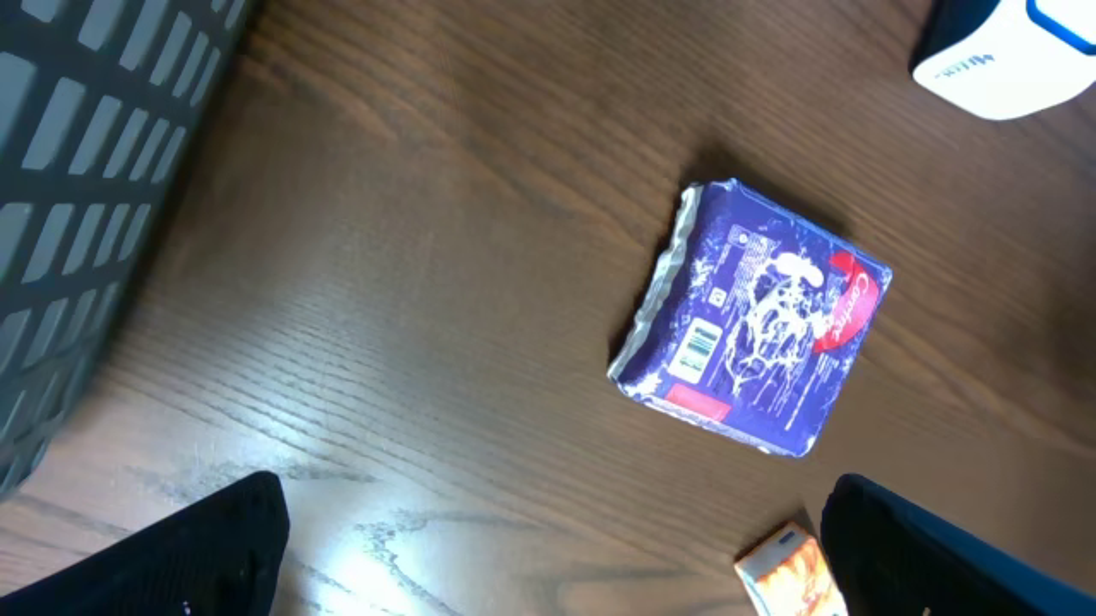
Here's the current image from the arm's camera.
- If I flick the purple foil packet located at column 766, row 290 sideways toward whichever left-or-right border of the image is farthest, does it go left or right?
- left
- If the photo were flipped vertically, which side would the purple foil packet located at column 766, row 290 be on, left or right?
- right
